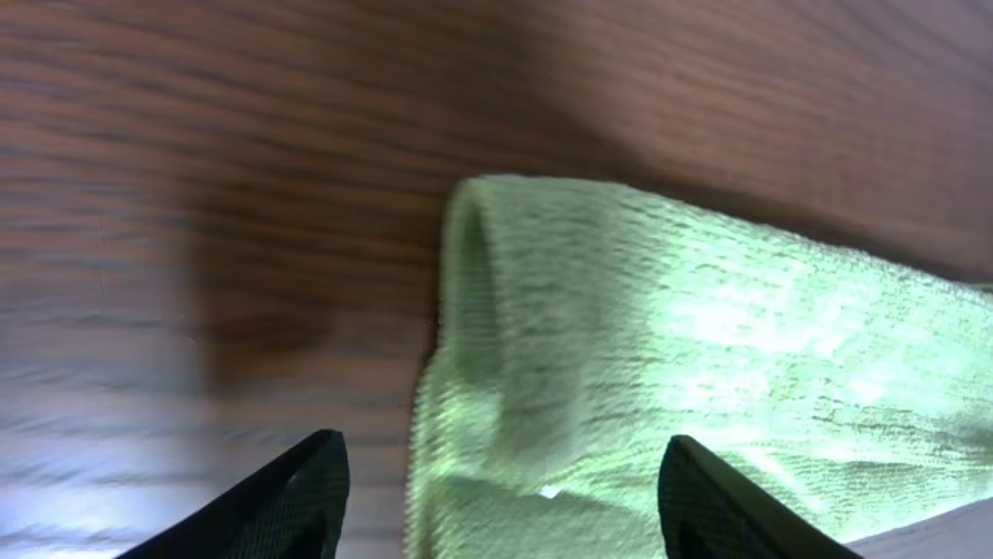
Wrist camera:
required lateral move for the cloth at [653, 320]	right
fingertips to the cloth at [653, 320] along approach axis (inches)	2.0
